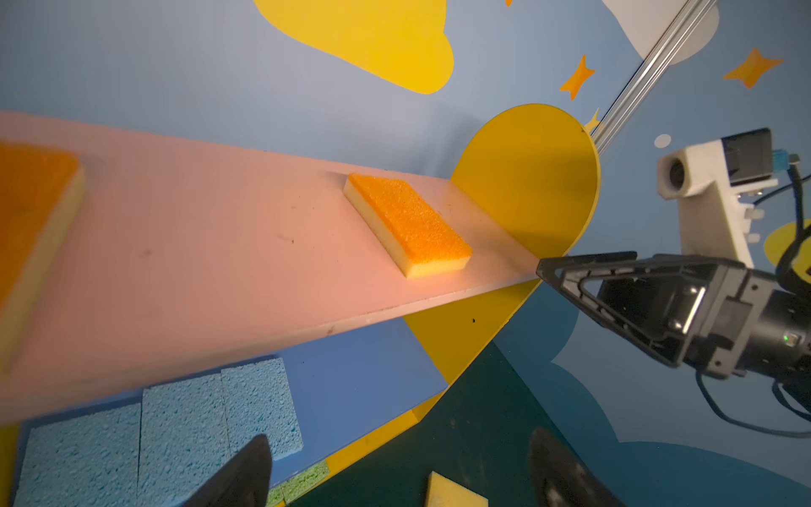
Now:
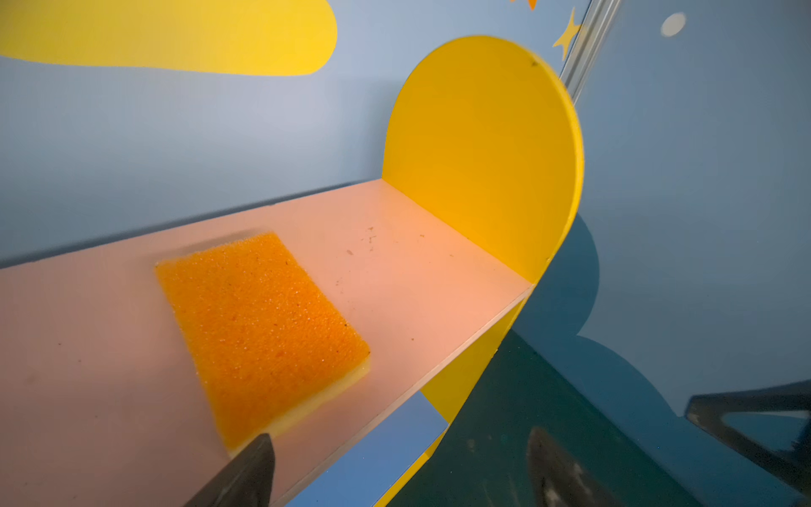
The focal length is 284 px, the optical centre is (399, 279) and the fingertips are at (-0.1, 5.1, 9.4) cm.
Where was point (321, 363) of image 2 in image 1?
[450, 247]
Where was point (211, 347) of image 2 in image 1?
[394, 219]
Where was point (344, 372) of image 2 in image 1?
[460, 256]
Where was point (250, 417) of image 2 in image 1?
[420, 254]
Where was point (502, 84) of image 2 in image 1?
[558, 138]
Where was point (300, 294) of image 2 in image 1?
[431, 215]
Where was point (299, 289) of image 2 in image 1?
[430, 212]
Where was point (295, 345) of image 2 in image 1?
[435, 234]
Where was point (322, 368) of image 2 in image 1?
[450, 250]
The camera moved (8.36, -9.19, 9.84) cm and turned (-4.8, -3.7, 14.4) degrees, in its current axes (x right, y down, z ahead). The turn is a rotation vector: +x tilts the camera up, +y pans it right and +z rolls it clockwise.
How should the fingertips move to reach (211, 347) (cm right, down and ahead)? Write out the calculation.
Match in image 1: (394, 219)
Lens distortion: small
Corrected for the turn = (394, 219) rotated by (4.8, 3.7, -14.4) degrees = (394, 195)
Parallax in x = 394 - 211 = 183 px
Pixels from centre = 394 - 399 = -5 px
Depth = (focal length · move right - pixels from centre · move ahead) / parallax = (284 · 8.36 - (-5) · 9.84) / 183 = (2374.24 - (-49.2)) / 183 = 2423.44 / 183 = 13.2 cm
Right of the camera ≈ -8.7 cm
Down from the camera ≈ 2.9 cm
Offset = (right, down, depth) - fingertips = (-8.7, 2.9, 13.2) - (-0.1, 5.1, 9.4) = (-8.6, -2.2, 3.8) cm
Between the fingers? no
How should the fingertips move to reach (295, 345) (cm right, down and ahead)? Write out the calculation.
Match in image 1: (435, 234)
Lens distortion: small, but non-square pixels can throw off triangulation
Depth ≈ 14.6 cm
Right of the camera ≈ -5.3 cm
Down from the camera ≈ 3.1 cm
Offset = (right, down, depth) - fingertips = (-5.3, 3.1, 14.6) - (-0.1, 5.1, 9.4) = (-5.2, -2.0, 5.2) cm
Between the fingers? no
